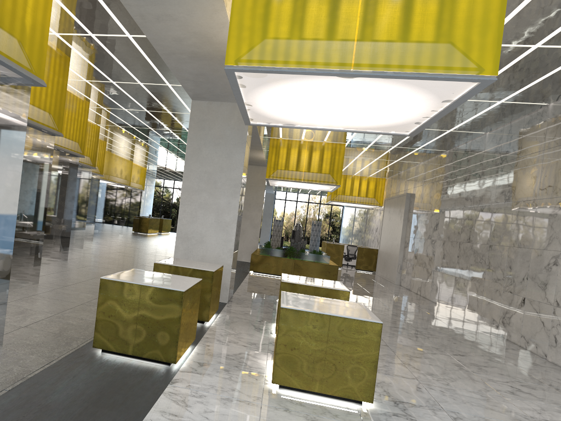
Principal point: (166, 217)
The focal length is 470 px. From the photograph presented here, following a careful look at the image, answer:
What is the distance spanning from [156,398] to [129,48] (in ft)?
26.5

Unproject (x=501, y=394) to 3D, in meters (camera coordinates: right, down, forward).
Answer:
(5.26, 2.78, 7.37)

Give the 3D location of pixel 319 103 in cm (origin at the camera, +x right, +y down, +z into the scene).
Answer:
(233, -174, 715)

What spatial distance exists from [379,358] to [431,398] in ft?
6.25

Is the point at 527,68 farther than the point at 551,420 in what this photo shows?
Yes

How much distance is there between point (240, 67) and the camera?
19.4 feet

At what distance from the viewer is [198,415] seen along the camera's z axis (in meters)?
5.27

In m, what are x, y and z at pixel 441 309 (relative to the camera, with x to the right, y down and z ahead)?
(9.42, 3.17, 16.08)

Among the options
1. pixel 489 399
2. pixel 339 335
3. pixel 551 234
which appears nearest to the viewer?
pixel 339 335

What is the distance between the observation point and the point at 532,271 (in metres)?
11.2

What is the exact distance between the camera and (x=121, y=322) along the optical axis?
270 inches

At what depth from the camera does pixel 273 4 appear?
5.81m

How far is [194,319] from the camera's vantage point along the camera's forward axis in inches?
305

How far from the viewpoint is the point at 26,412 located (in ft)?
15.9

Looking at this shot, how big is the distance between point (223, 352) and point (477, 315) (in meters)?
10.3

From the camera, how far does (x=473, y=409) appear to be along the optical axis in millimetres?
6540

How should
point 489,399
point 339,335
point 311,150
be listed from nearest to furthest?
point 339,335, point 489,399, point 311,150

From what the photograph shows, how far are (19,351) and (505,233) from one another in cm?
1297

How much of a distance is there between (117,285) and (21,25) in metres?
3.80

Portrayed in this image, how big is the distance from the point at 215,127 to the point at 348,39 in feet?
23.5

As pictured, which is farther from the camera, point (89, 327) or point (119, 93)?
point (119, 93)

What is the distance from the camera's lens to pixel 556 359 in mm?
9861

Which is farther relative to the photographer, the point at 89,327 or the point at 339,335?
the point at 89,327
